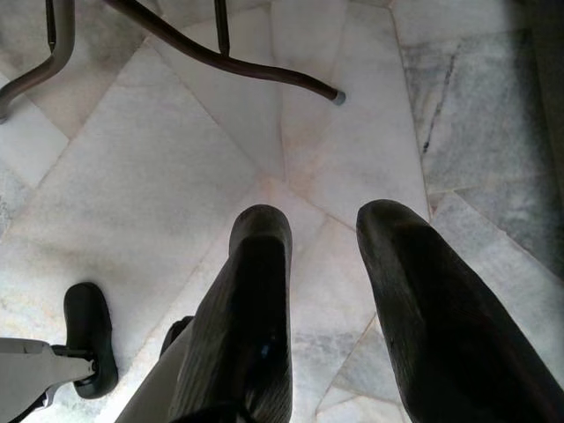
I'd like the distance from the camera to the pale tiled floor at (159, 176). Answer in cm. A rough figure will do. Format: JSON
Answer: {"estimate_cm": 63}
Which is nearer to the camera, would you say: the surface at (46, 383) or the surface at (200, 211)? Format: JSON
Answer: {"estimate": "surface at (46, 383)"}
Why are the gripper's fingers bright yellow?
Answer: They aren't yellow; the gripper's fingers are black or very dark.
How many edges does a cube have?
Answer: A cube has twelve edges.
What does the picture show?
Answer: Two dark gripper fingers point out over a pale marble-like floor, with curved brown metal legs at the top and a black rounded object at the lower left.
Determine whether the surface at (418, 152) is positioned at a distance of less than 100 centimetres from the camera. Format: JSON
Answer: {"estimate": true}
